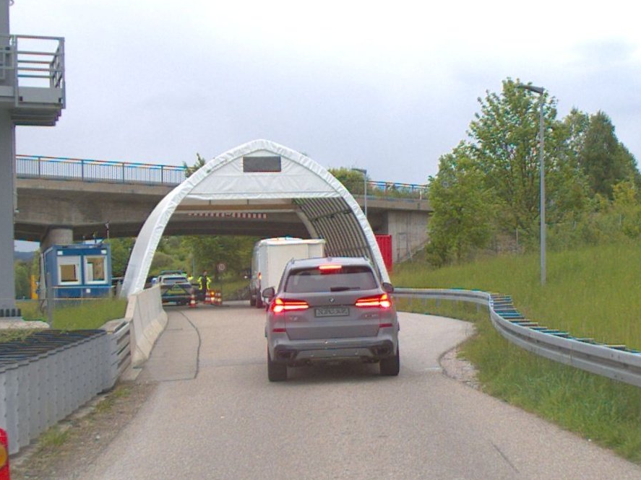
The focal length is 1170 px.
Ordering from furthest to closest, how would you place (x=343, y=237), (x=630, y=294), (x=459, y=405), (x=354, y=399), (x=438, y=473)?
(x=343, y=237) > (x=630, y=294) > (x=354, y=399) > (x=459, y=405) > (x=438, y=473)

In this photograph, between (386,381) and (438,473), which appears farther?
(386,381)

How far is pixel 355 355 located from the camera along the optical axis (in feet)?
53.3

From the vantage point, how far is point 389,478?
9.08 meters

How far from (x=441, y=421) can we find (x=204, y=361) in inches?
415

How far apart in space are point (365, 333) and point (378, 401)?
197 centimetres

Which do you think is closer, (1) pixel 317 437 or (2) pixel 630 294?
(1) pixel 317 437

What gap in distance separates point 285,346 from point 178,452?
17.4ft

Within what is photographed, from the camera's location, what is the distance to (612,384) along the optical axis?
39.6 feet

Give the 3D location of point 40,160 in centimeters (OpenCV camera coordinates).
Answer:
(-1484, -398, 6293)

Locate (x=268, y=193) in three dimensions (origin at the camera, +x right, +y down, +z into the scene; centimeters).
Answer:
(-218, -186, 4932)

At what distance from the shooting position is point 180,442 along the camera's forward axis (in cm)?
1183

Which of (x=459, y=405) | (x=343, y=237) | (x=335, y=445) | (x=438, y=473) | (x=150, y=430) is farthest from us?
(x=343, y=237)

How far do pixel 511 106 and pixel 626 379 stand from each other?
5518cm

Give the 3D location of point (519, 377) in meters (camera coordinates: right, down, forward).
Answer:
(2.59, 1.70, 14.97)

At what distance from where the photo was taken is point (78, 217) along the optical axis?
217 feet

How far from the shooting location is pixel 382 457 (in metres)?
10.1

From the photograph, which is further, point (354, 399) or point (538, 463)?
point (354, 399)

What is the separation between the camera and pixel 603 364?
12128 mm

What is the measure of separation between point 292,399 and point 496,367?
367 centimetres

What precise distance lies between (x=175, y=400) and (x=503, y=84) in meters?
51.9

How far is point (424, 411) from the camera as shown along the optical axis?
1332 cm

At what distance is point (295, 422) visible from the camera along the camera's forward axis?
1291 centimetres
